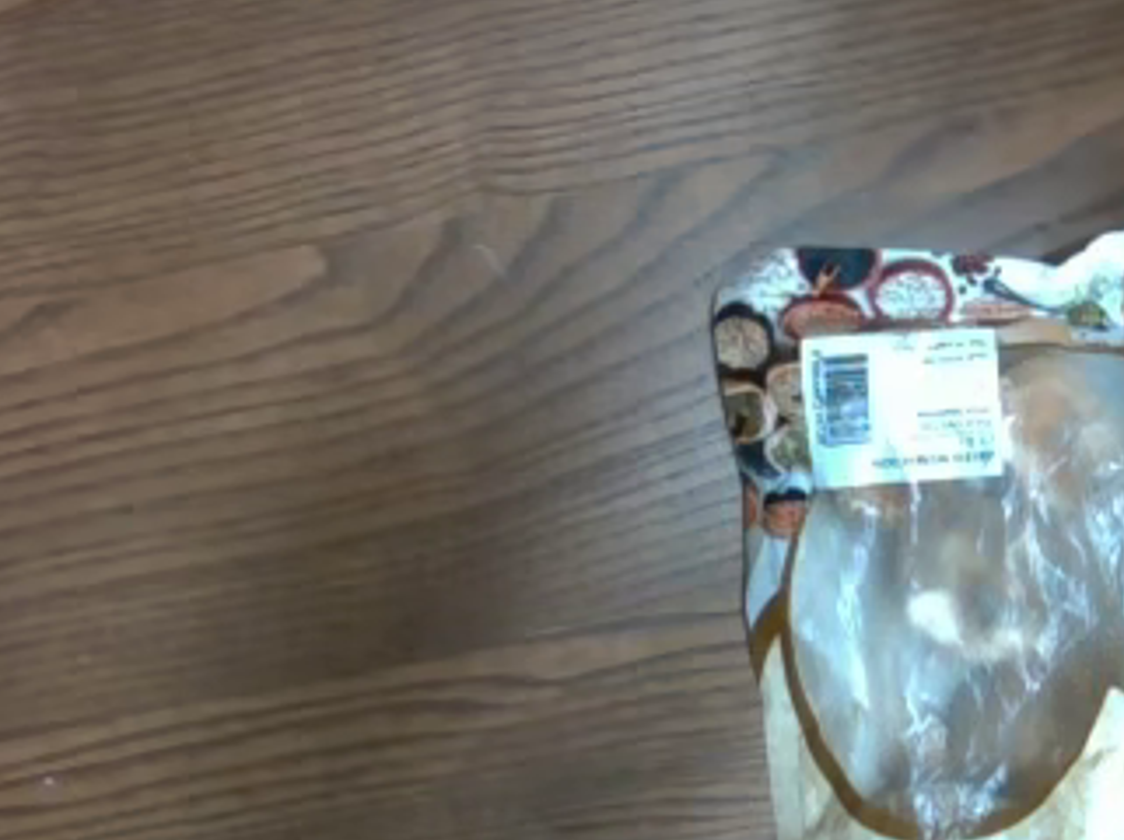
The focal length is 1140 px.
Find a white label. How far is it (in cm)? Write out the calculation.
Position in the image: (905, 397)
Edges: (806, 414), (998, 399)
Size in the image = sqrt((998 - 806)^2 + (414 - 399)^2) = 193 px
Real size ≈ 4.8 cm
Depth = focal length * real size / size in the image = 1140 * 4.8 / 193 = 28.4 cm
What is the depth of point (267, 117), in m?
0.317
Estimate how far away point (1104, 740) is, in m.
0.276
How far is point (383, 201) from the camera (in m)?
0.318
